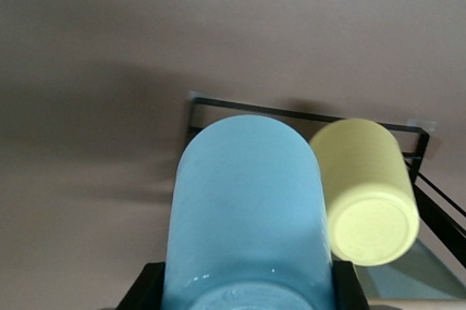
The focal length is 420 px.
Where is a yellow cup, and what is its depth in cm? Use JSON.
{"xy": [363, 196], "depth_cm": 25.4}
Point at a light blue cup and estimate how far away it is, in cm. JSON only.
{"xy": [246, 248], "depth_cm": 13.0}
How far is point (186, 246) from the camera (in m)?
0.138
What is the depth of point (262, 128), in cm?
18.4
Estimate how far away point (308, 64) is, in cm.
37.6
